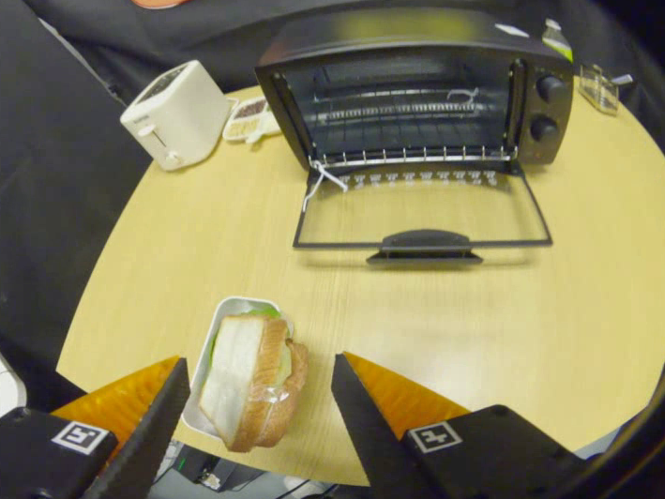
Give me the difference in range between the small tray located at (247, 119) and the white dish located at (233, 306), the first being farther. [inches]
Just about 9.8 inches.

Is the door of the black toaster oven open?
Yes, it is open

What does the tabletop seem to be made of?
Light-coloured wood

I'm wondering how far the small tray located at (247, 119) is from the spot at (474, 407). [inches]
Around 23.8 inches, point to point.

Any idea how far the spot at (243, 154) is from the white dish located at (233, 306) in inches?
The distance is about 12.9 inches.

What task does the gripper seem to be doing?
Picking up a sandwich

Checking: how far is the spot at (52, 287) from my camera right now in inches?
The camera is 20.9 inches from the spot at (52, 287).

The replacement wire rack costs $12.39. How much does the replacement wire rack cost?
The replacement wire rack costs $12.39.

